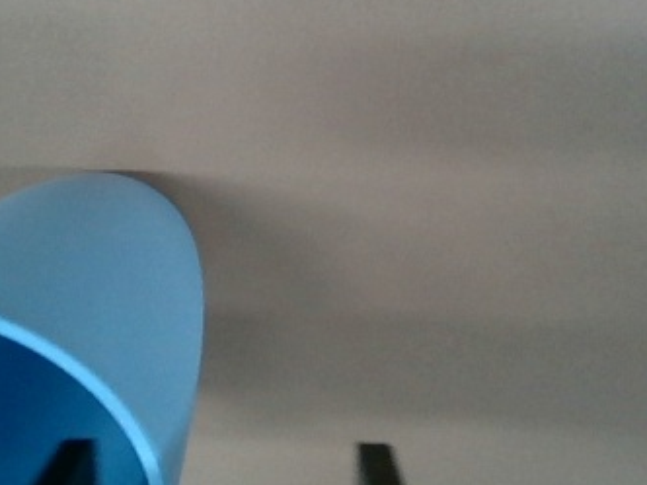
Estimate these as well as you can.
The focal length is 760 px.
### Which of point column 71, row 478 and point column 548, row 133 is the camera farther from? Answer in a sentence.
That's point column 548, row 133.

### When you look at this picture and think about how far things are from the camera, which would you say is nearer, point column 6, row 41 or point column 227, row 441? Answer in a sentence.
Point column 6, row 41 is nearer.

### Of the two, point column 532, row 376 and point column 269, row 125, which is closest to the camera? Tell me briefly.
Point column 269, row 125.

